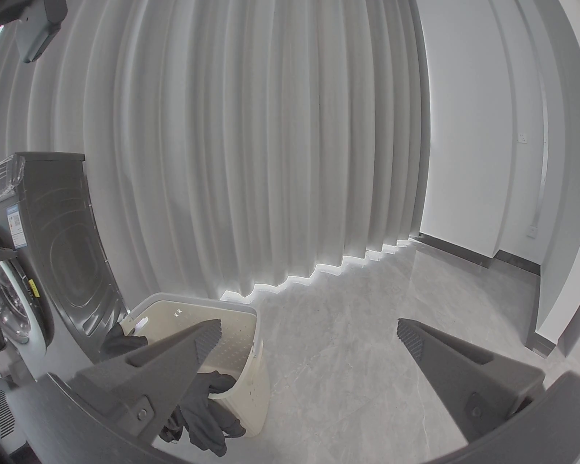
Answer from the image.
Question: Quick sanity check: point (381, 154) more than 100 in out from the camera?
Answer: no

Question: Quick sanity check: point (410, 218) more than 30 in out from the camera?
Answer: yes

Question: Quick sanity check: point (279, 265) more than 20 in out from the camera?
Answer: yes

